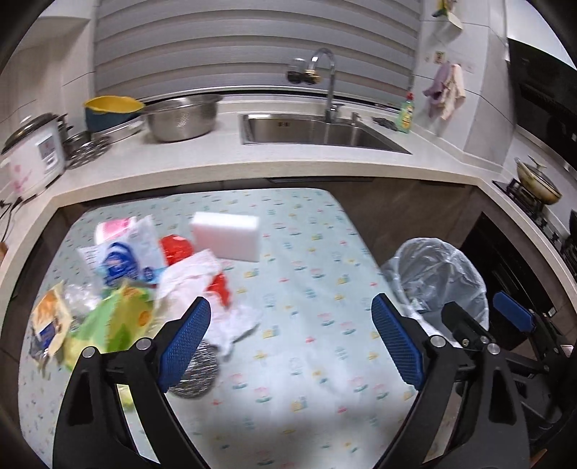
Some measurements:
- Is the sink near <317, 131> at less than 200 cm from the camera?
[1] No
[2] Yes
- [2]
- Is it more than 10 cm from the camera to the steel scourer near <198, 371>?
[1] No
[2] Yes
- [2]
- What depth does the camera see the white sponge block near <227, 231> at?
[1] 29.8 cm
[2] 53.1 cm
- [1]
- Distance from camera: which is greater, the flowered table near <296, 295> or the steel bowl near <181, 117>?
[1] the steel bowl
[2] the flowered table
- [1]
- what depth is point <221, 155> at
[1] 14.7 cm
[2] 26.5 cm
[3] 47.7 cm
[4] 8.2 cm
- [3]
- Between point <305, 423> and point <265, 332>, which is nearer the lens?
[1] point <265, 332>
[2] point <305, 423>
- [2]
